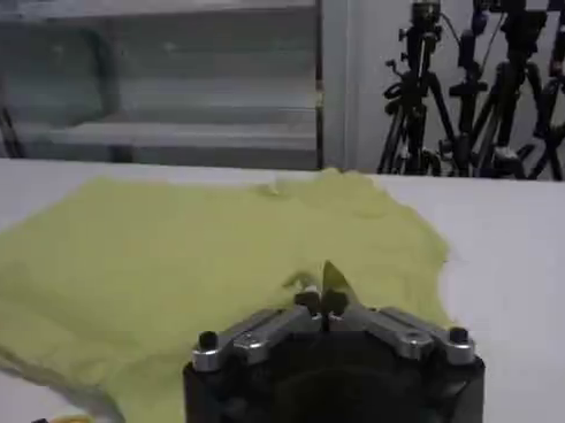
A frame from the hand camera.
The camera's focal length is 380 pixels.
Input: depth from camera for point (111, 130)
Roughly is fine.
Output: 1.29 m.
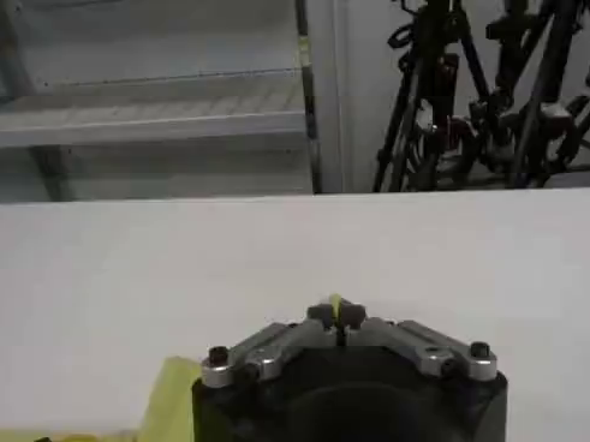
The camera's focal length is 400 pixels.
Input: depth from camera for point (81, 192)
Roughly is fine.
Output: 1.40 m.
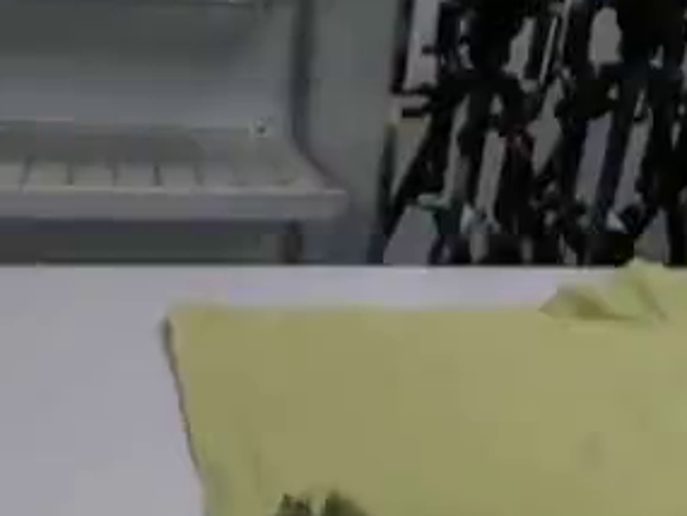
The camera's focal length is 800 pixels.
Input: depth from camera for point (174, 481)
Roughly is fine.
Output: 0.34 m.
